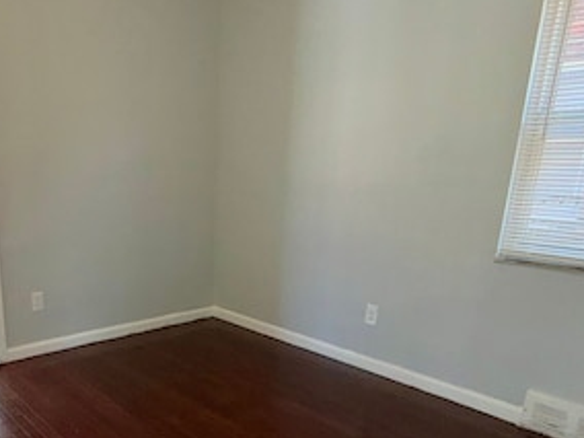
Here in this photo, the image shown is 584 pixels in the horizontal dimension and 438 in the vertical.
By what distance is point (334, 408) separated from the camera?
112 inches

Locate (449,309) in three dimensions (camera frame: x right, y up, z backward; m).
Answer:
(0.81, -0.53, -3.11)

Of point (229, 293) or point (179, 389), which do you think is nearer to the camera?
point (179, 389)

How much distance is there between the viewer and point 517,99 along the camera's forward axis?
292 centimetres

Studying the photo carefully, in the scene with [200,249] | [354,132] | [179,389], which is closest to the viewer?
[179,389]

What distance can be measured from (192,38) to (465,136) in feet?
6.69

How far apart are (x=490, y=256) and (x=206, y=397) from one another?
64.4 inches

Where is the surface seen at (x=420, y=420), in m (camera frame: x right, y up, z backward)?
(0.64, -1.06, -2.81)

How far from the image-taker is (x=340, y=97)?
3540 millimetres

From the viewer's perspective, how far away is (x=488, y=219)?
2.99m

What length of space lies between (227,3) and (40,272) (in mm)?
2360

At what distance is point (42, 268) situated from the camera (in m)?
3.15

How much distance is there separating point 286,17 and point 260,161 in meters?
0.91

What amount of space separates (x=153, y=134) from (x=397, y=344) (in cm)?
218

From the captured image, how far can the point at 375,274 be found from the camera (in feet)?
11.1

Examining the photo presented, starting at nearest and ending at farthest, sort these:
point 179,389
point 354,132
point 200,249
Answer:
point 179,389 < point 354,132 < point 200,249

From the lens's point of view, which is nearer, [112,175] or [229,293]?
[112,175]

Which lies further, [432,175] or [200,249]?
[200,249]

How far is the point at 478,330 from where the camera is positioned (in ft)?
9.88

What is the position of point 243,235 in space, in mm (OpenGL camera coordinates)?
(-411, -147, -4105)

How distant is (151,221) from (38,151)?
0.99 metres

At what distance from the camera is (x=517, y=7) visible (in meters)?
2.92

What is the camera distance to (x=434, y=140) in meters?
3.17
